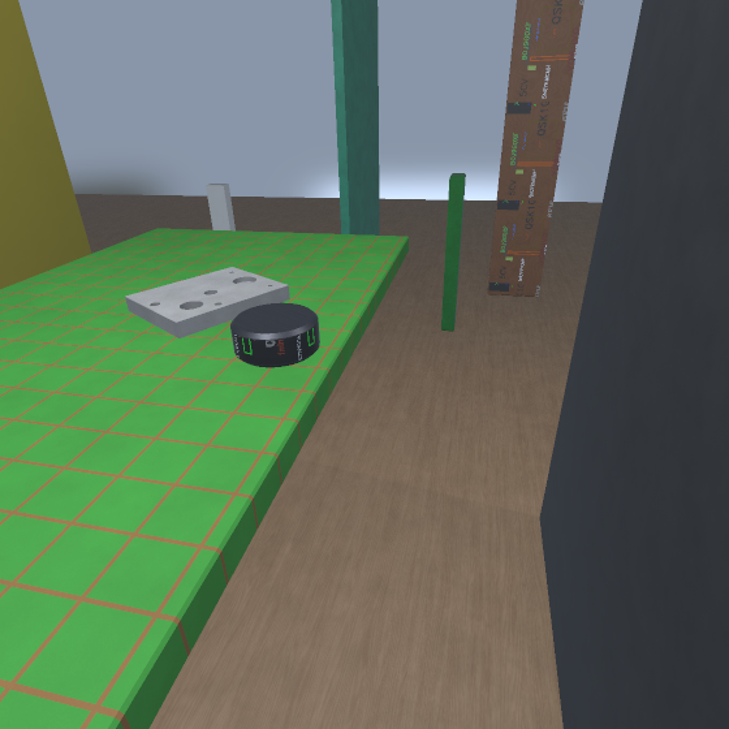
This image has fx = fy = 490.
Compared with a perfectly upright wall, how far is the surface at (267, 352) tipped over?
0°
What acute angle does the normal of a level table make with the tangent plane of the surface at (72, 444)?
90°
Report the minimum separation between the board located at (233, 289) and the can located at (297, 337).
5.9cm
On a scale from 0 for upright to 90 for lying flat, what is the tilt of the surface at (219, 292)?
88°
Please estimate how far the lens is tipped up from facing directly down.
62°
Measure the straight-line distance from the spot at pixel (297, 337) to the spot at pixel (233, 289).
19.0cm
